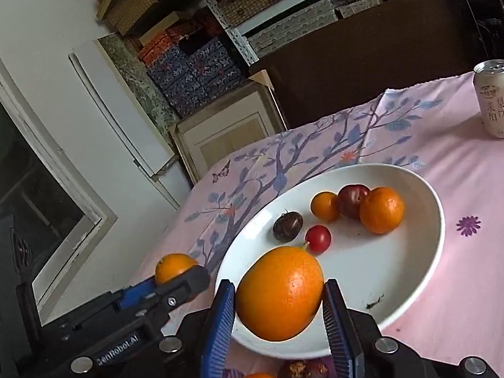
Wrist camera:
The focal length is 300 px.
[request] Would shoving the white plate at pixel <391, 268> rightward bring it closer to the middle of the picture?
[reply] No
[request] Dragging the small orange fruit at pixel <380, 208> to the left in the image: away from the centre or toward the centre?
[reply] Toward the centre
